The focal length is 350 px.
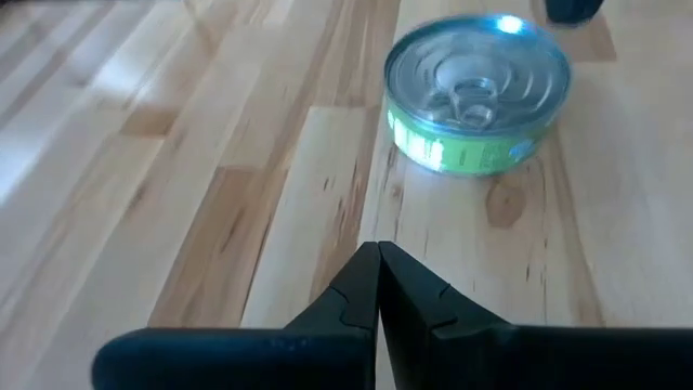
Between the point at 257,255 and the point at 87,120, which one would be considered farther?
the point at 87,120

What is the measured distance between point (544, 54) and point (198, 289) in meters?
0.20

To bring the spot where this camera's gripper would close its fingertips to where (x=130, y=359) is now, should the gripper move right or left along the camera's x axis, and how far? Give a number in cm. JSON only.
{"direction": "left", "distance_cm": 3.2}

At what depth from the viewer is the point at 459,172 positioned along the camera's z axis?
17.3 centimetres

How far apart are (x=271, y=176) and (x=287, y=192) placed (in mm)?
15

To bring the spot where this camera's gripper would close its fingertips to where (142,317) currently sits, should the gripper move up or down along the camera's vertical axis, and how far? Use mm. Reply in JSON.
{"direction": "down", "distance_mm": 36}

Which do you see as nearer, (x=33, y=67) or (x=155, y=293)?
(x=155, y=293)

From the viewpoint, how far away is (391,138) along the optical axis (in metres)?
0.19

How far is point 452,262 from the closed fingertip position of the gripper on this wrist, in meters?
0.06

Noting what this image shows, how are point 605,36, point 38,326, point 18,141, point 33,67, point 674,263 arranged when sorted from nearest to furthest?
point 674,263 < point 38,326 < point 605,36 < point 18,141 < point 33,67

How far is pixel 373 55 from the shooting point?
23.5 cm

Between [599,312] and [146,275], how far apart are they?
0.20 metres

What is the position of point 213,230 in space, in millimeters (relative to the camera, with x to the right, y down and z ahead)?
(-69, 16, 178)

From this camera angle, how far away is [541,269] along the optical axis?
146 millimetres

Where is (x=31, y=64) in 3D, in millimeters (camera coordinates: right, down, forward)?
(-264, -111, 290)

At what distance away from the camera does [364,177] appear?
183 mm

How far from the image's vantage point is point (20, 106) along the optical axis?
10.23 inches

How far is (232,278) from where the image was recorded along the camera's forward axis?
0.16m

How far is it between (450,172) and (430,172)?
1.0 cm

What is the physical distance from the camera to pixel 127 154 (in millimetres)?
217

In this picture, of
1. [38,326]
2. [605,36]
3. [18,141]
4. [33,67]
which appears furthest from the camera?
[33,67]

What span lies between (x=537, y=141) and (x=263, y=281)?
0.15 meters

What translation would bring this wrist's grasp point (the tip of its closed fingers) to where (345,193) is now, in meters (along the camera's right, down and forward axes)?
(-0.012, -0.021, 0.070)

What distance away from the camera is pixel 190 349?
3.5cm

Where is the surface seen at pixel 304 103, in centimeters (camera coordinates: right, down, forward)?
(-2.7, -5.9, 21.9)

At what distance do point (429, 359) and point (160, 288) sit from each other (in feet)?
0.48

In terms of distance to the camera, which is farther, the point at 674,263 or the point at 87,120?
the point at 87,120
